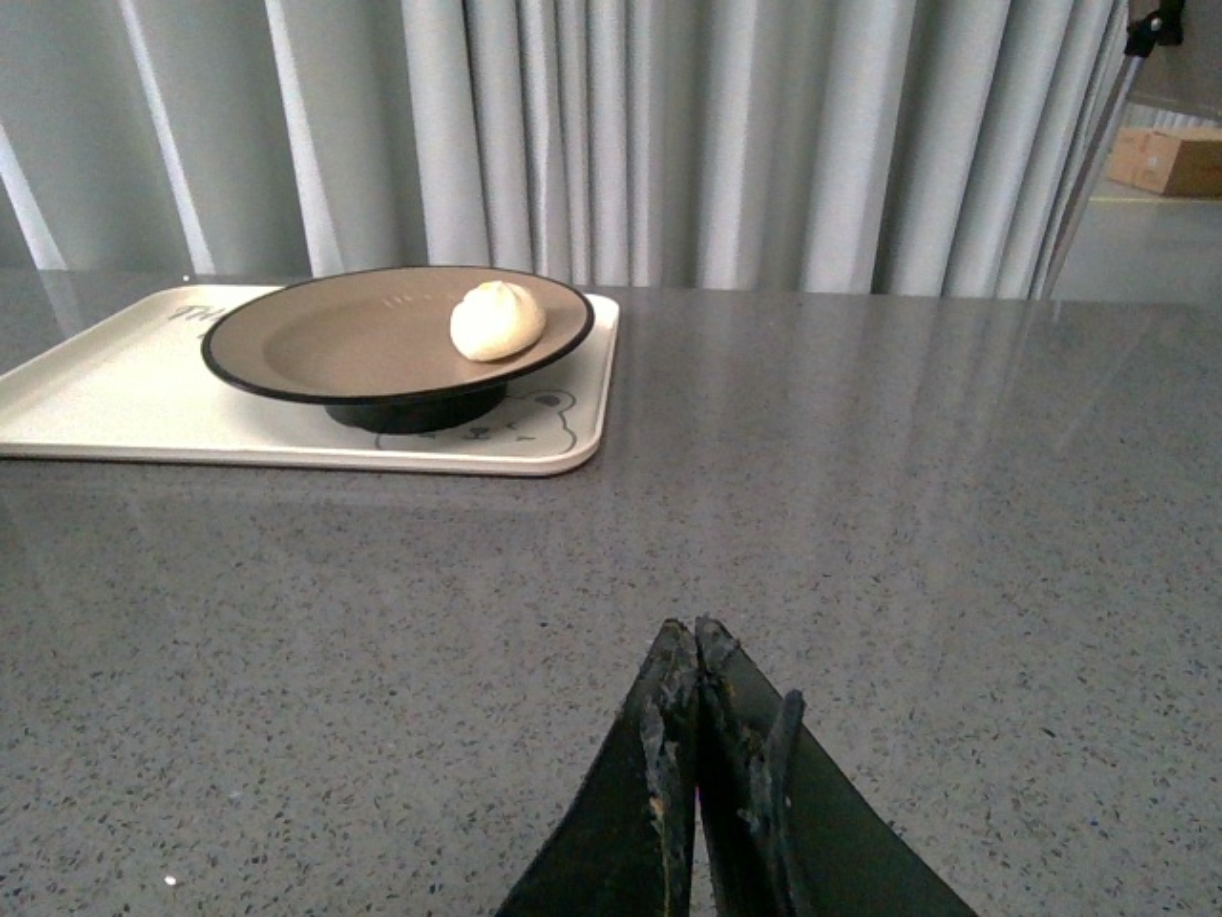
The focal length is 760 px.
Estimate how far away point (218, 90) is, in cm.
65.4
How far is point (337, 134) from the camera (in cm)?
64.9
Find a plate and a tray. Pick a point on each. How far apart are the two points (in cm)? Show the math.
Plate: at (358, 344), depth ≈ 50.3 cm
Tray: at (128, 392), depth ≈ 48.6 cm
Offset in the image plane ≈ 14.7 cm
Depth offset = 50.3 - 48.6 = 1.7 cm
Total distance = sqrt(offset in the image plane^2 + depth offset^2) = sqrt(14.7^2 + 1.7^2) = 14.8 cm
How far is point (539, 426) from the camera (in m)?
0.45
